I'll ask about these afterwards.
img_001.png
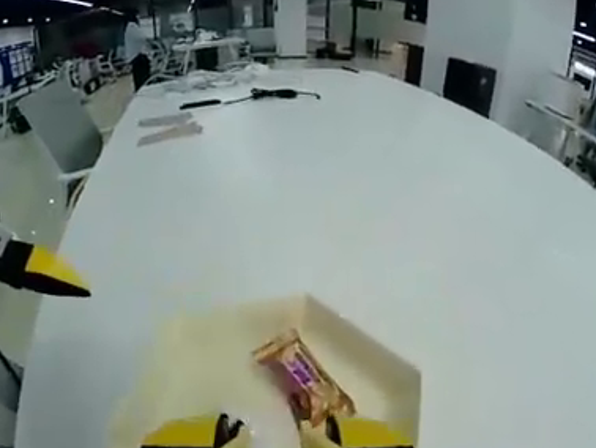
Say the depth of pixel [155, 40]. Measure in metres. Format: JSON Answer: {"value_m": 5.295}
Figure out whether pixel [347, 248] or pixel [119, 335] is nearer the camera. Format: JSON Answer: {"value": "pixel [119, 335]"}
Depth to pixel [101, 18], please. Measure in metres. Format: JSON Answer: {"value_m": 4.720}
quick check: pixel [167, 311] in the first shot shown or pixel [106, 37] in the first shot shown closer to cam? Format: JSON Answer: {"value": "pixel [167, 311] in the first shot shown"}
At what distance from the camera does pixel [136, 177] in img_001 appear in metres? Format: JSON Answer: {"value_m": 0.519}
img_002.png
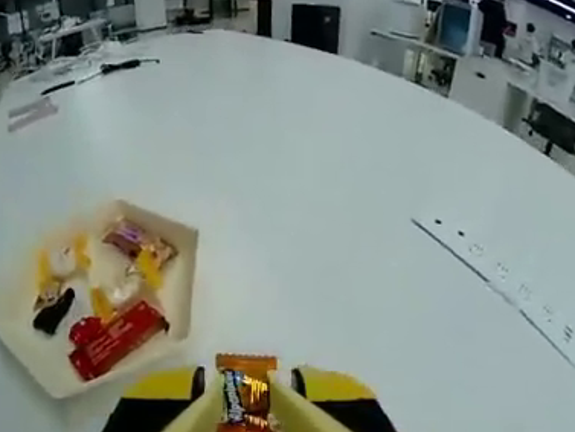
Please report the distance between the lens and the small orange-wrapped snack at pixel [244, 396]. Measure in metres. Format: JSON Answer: {"value_m": 0.108}
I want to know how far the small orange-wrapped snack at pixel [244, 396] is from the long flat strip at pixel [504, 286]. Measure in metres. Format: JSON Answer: {"value_m": 0.338}
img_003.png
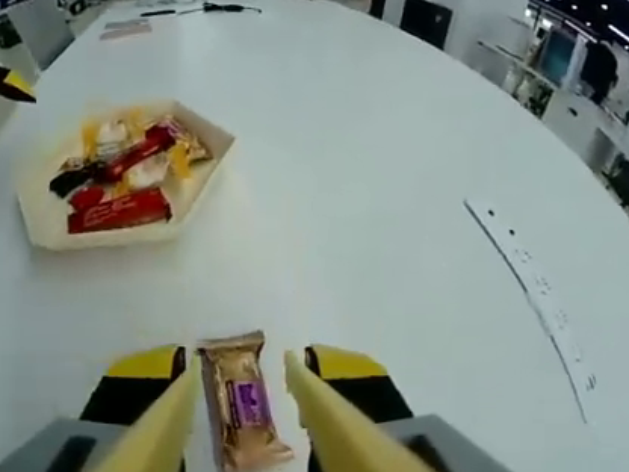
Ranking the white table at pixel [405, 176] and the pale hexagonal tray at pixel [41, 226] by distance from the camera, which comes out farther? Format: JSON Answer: {"value": "white table"}
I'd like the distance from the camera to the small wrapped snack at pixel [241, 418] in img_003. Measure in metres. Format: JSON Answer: {"value_m": 0.144}
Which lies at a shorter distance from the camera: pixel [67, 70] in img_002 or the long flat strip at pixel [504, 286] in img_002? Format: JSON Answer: {"value": "long flat strip at pixel [504, 286] in img_002"}
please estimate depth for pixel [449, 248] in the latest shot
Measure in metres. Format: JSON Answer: {"value_m": 0.284}
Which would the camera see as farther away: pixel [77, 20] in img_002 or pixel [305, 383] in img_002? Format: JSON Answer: {"value": "pixel [77, 20] in img_002"}
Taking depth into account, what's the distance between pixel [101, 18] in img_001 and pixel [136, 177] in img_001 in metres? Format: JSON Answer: {"value_m": 6.774}
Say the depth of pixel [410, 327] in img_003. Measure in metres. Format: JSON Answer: {"value_m": 0.221}
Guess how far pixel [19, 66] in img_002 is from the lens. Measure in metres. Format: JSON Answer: {"value_m": 3.811}
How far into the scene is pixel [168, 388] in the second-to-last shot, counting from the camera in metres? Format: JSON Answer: {"value_m": 0.084}
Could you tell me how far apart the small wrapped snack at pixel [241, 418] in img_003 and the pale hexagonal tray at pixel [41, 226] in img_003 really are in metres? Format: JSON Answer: {"value_m": 0.216}
